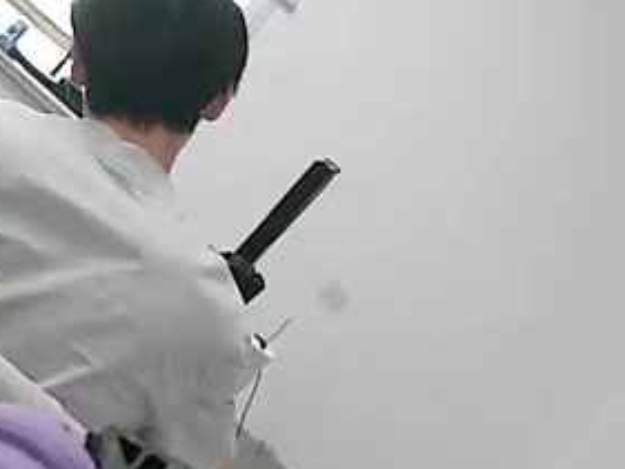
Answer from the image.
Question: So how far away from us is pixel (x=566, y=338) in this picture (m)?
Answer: 2.19

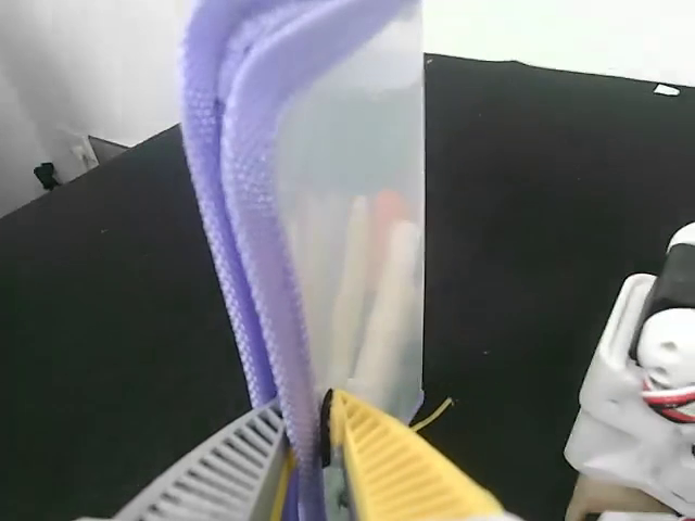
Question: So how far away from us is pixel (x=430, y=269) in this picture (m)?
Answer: 0.33

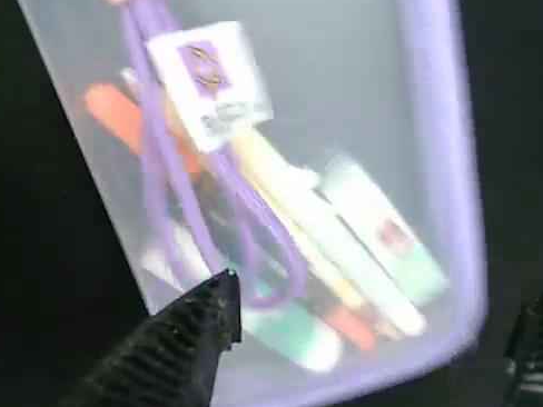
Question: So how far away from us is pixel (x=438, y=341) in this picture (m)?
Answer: 0.21

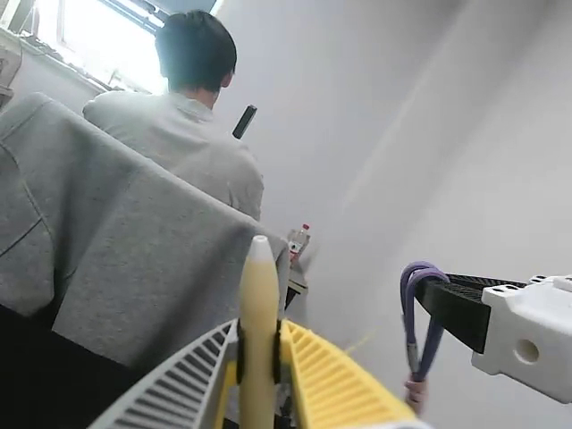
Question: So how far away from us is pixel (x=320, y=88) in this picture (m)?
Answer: 2.23

